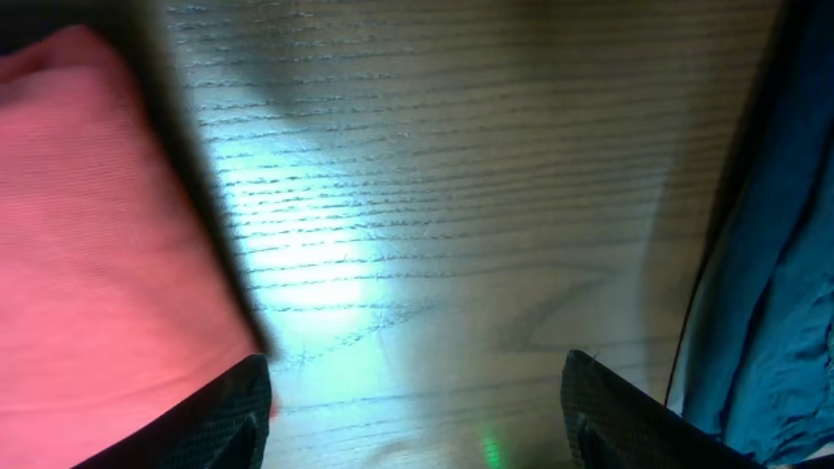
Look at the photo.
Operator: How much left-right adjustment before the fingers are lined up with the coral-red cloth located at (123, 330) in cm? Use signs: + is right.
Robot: -10.9
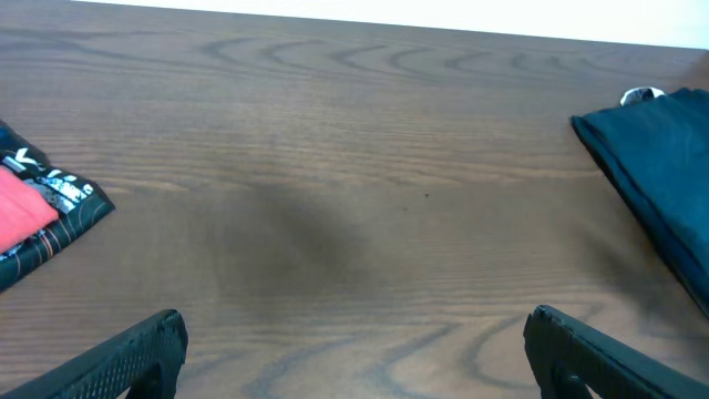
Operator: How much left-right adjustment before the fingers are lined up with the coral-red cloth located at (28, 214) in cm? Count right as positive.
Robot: -29.0
